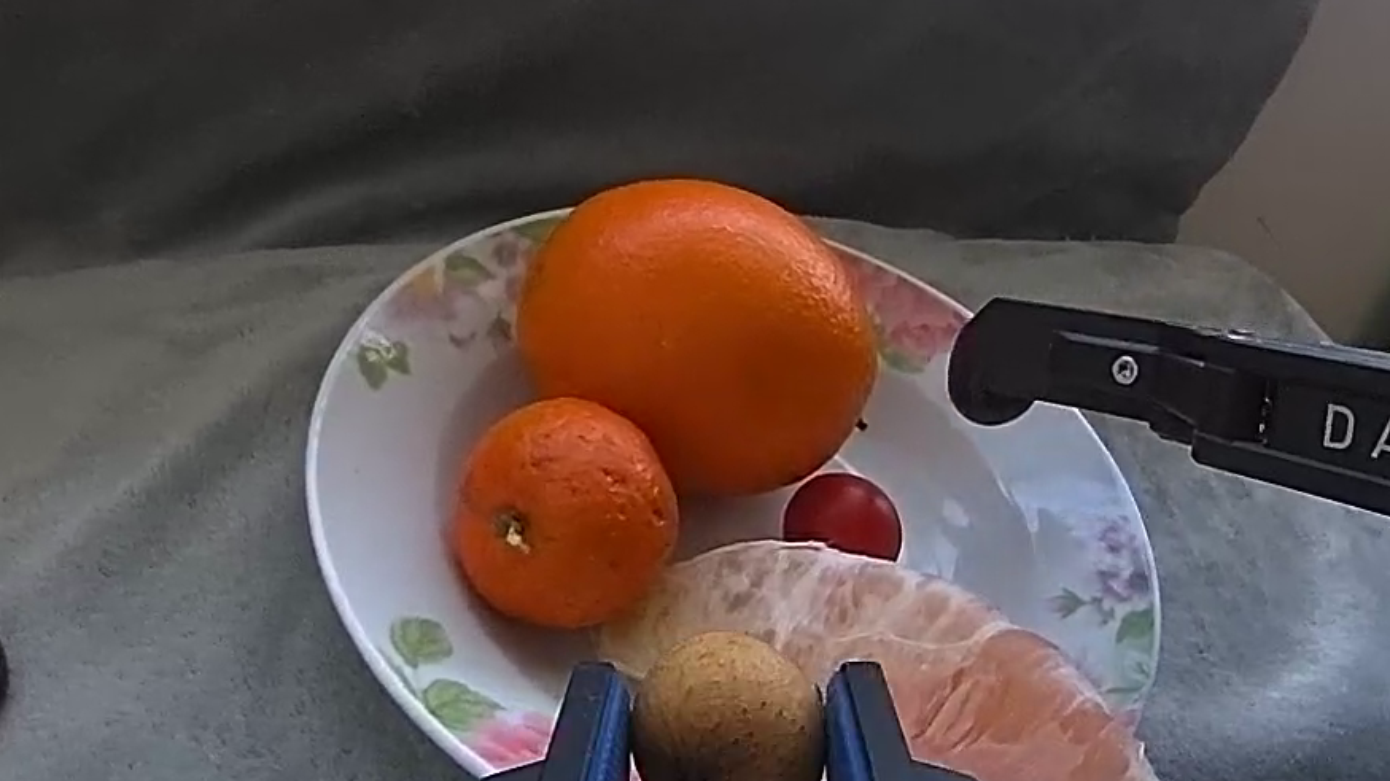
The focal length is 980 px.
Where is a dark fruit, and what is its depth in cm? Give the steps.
Location: (848, 512)
Edge pixels: (791, 500), (900, 524)
Span in pixels = √((900 - 791)² + (524 - 500)²) = 112 px
Actual span ≈ 2.4 cm
Distance = focal length · actual span / span in pixels = 980 · 2.4 / 112 = 21.0 cm
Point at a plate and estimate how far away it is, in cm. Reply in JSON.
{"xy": [1026, 512], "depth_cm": 22.6}
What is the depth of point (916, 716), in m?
0.160
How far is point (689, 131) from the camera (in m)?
0.309
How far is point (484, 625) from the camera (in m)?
0.168
